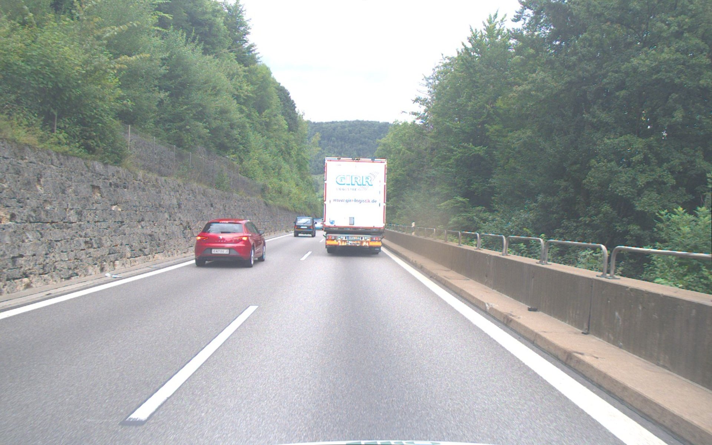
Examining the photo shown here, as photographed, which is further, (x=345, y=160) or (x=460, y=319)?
(x=345, y=160)

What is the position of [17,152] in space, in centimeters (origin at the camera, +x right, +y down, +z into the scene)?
(-708, -130, 1231)

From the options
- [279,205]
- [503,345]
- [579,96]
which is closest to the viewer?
[503,345]

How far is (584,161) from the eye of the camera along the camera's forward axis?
23730mm

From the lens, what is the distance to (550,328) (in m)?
7.93

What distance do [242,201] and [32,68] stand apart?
24.1 m

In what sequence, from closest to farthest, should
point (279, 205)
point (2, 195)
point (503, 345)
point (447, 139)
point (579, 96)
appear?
point (503, 345) < point (2, 195) < point (579, 96) < point (447, 139) < point (279, 205)

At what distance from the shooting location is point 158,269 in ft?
56.6

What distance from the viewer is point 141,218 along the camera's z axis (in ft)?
61.8

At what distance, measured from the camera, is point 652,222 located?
59.2 ft

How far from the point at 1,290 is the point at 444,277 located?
961 centimetres

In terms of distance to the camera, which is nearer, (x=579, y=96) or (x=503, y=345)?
(x=503, y=345)

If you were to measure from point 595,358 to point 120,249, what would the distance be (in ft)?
45.1

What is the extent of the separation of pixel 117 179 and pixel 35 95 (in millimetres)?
3941

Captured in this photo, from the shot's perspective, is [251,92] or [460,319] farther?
[251,92]

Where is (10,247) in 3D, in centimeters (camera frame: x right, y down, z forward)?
(-657, 51, 1120)

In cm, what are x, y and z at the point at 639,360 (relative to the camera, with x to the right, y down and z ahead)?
(288, 140, 623)

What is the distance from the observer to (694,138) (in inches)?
828

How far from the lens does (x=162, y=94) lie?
23.5 meters

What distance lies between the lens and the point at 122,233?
16954mm

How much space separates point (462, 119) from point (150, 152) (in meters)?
33.5

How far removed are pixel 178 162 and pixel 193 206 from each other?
3657 millimetres

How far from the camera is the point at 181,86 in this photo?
2887cm
